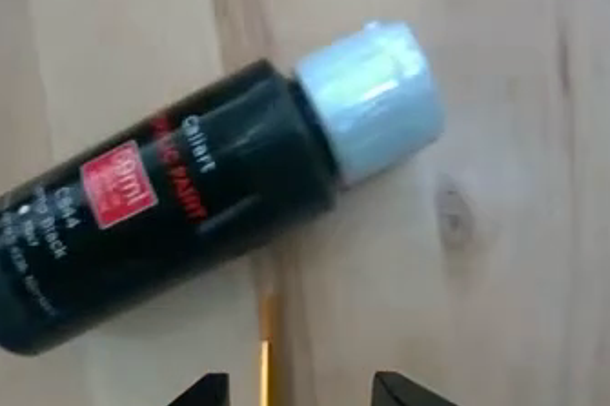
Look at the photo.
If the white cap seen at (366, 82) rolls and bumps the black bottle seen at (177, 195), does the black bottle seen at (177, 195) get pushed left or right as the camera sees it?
left

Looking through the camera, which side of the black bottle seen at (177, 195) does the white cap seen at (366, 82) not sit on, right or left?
left

